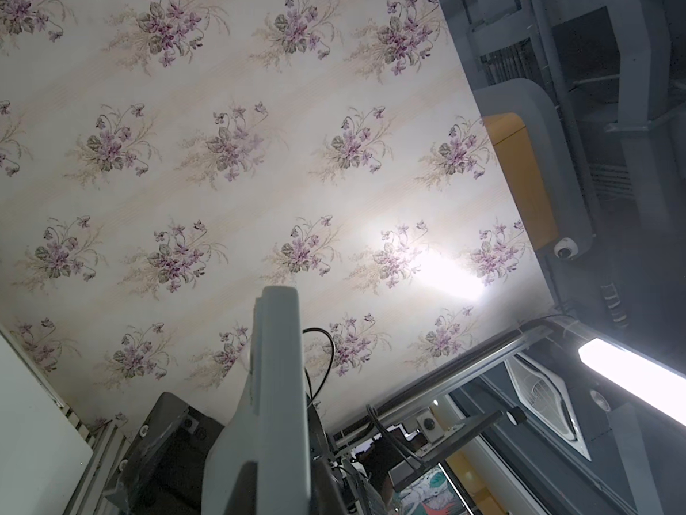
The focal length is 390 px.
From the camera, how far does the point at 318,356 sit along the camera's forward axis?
0.83 metres

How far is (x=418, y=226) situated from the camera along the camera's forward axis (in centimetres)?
82.9

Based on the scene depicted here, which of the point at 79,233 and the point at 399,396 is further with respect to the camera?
the point at 399,396

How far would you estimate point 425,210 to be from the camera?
32.50 inches

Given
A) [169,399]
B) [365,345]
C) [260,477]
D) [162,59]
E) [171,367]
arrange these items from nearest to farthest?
[260,477] < [169,399] < [162,59] < [171,367] < [365,345]

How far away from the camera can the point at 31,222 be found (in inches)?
24.35

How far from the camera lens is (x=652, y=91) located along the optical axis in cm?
205.4

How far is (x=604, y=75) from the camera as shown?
94.47 inches

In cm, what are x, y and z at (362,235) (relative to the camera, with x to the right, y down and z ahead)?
(3.2, -4.1, 80.1)

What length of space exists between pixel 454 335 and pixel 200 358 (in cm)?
55.1

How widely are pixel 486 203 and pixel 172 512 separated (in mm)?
781

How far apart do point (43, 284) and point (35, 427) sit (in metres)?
0.24

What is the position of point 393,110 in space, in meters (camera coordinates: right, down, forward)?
(0.090, -0.261, 0.764)

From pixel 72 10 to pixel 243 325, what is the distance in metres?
0.59

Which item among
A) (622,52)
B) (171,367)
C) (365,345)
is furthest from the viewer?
(622,52)

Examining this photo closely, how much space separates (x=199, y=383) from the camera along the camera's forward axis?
0.78 metres

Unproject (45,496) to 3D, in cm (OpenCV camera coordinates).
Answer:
(-44.0, 33.1, 51.1)

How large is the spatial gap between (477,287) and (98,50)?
844 mm

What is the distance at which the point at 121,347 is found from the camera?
0.71 meters

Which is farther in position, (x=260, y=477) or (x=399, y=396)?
(x=399, y=396)

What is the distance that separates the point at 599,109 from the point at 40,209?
107.61 inches

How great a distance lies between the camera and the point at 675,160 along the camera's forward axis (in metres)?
2.18
